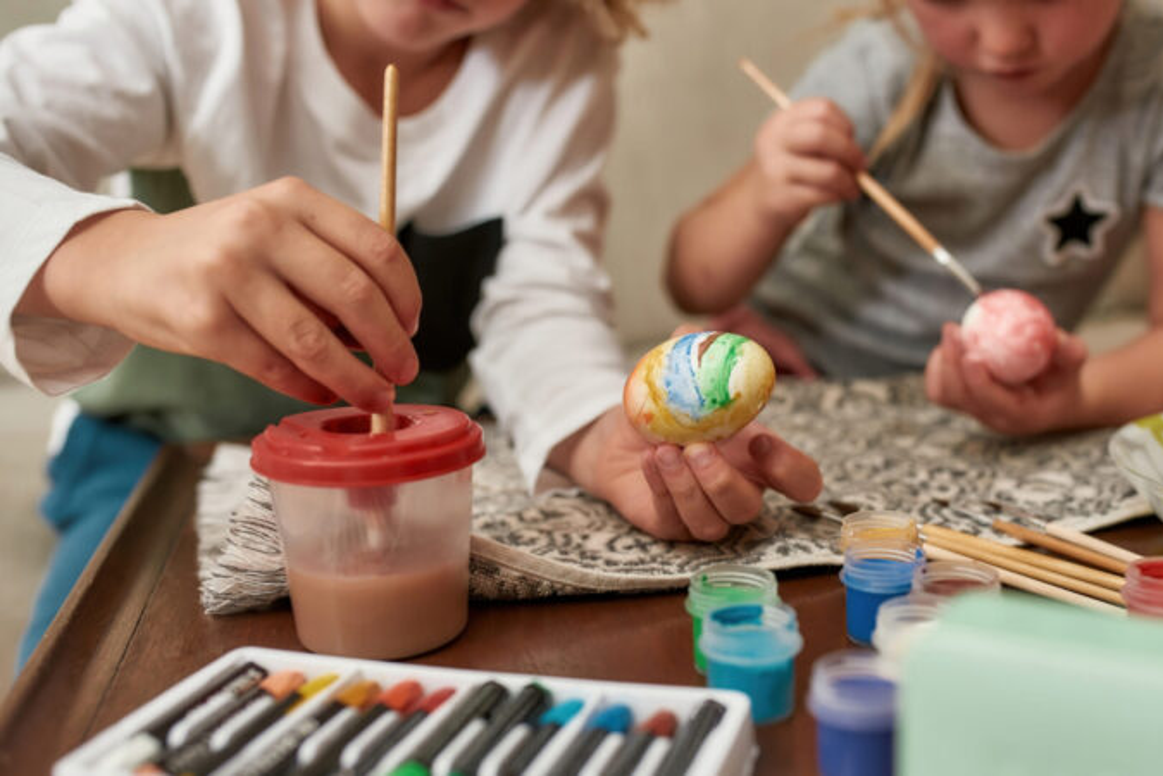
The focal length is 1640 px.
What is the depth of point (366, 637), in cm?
56.8
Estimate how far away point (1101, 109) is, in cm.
93.6
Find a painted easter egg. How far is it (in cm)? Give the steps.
Position in the image: (698, 387)
Edges: (624, 409), (774, 364)
Size in the image = √((774 - 624)² + (409 - 364)²) = 157 px
True size ≈ 5.9 cm
Distance = focal length × true size / size in the image = 1640 × 5.9 / 157 = 61.6 cm
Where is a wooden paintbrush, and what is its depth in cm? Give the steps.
Position in the image: (879, 195)
Edges: (741, 59), (979, 292)
Size in the image = √((979 - 741)² + (292 - 59)²) = 333 px
True size ≈ 17.1 cm
Distance = focal length × true size / size in the image = 1640 × 17.1 / 333 = 84.2 cm
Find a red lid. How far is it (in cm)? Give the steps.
Position in the image: (364, 450)
Edges: (254, 454), (483, 440)
Size in the image = √((483 - 254)² + (454 - 440)²) = 229 px
True size ≈ 7.8 cm
Distance = focal length × true size / size in the image = 1640 × 7.8 / 229 = 55.9 cm
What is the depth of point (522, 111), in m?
0.866
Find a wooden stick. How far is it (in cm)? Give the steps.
Position in the image: (386, 192)
Edges: (379, 433), (390, 64)
Size in the image = √((390 - 379)² + (433 - 64)²) = 369 px
True size ≈ 13.2 cm
Distance = focal length × true size / size in the image = 1640 × 13.2 / 369 = 58.7 cm
